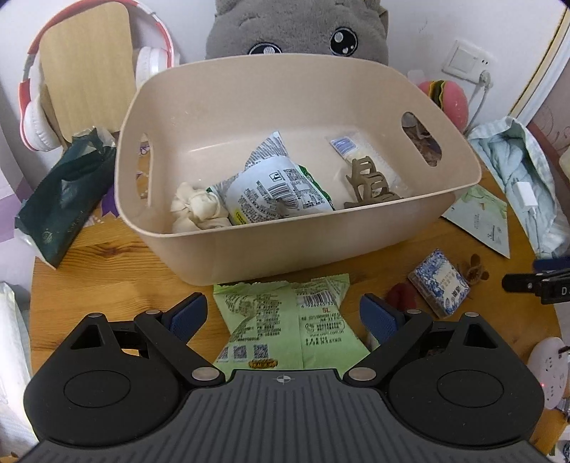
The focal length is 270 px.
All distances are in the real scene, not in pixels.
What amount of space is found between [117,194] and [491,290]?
41.0 cm

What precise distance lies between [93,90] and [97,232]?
0.619 ft

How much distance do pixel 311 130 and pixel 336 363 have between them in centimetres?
29.2

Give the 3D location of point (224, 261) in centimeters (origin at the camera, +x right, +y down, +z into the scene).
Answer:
(-3.9, 1.9, 17.7)

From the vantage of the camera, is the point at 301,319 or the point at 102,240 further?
the point at 102,240

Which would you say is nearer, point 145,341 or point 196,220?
point 145,341

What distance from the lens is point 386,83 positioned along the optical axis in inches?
11.08

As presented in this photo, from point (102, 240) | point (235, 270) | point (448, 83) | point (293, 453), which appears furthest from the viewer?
point (448, 83)

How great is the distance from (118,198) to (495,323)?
407 mm

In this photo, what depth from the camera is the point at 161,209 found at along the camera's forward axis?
23.5 cm

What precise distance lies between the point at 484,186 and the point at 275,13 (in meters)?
0.420

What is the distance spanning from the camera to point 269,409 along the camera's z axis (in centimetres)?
5.0

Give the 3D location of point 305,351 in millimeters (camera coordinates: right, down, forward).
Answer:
(14, 74, 155)

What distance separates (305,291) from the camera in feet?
0.607

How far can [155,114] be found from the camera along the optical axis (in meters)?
0.237

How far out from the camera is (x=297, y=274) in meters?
0.256

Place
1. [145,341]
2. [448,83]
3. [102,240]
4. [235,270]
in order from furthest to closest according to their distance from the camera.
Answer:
[448,83] → [102,240] → [235,270] → [145,341]

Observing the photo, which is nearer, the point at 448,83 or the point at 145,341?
the point at 145,341

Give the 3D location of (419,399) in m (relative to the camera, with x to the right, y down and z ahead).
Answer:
(0.032, 0.039, 0.048)

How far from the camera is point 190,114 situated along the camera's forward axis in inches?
10.77

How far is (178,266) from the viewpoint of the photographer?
17.7 cm

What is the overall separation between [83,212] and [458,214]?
48.5cm

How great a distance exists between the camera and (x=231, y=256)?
0.564ft
